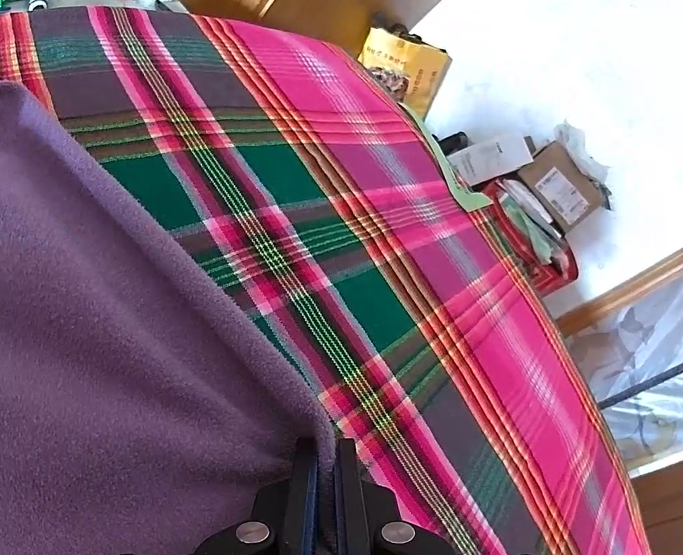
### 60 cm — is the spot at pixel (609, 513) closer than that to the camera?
yep

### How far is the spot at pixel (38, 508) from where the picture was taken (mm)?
61 mm

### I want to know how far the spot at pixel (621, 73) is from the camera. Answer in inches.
31.4 in

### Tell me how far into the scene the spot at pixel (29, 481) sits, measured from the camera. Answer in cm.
6.3 cm

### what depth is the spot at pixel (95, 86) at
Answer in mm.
147 mm

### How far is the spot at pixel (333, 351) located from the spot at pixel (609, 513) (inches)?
11.3 in

